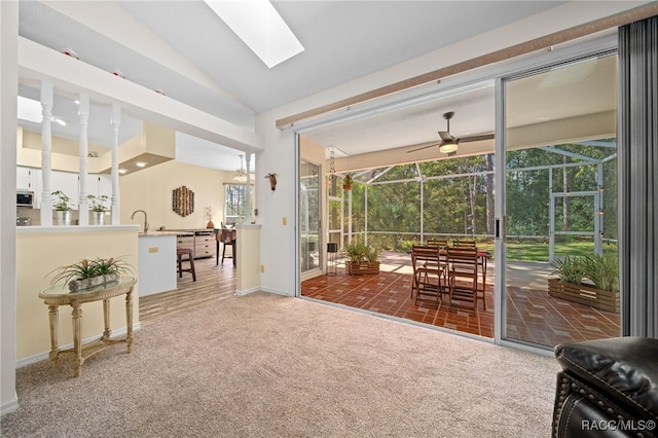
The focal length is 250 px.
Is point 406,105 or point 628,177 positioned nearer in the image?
point 628,177

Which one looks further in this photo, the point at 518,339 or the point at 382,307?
the point at 382,307

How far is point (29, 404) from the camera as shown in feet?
4.94

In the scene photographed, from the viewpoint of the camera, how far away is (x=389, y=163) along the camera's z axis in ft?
20.7

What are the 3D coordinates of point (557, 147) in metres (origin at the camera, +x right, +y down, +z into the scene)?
(1.95, -0.61, 2.12)

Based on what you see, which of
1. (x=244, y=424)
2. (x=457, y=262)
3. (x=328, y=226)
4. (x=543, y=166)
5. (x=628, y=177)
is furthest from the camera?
(x=328, y=226)

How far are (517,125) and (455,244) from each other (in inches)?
96.4

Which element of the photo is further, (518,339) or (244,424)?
(518,339)

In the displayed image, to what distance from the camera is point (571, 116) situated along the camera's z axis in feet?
6.81

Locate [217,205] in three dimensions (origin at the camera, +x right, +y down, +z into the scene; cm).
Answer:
(-386, -48, 861)

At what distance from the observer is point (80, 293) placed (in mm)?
1805

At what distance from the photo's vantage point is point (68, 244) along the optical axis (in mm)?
2199

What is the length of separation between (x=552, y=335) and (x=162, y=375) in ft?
10.4

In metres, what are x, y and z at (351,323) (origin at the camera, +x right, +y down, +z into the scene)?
(0.24, 1.14, 2.72)

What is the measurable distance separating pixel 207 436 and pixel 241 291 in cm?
255

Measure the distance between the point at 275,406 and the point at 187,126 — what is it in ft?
10.2

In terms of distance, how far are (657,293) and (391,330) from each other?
188 cm

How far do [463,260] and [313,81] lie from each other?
303 centimetres

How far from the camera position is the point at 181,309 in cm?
314

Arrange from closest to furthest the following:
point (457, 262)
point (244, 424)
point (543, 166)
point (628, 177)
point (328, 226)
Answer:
point (244, 424) → point (628, 177) → point (543, 166) → point (457, 262) → point (328, 226)

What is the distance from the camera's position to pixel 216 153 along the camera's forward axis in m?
6.55

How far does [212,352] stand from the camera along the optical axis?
6.89 feet

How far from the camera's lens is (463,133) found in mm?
5043
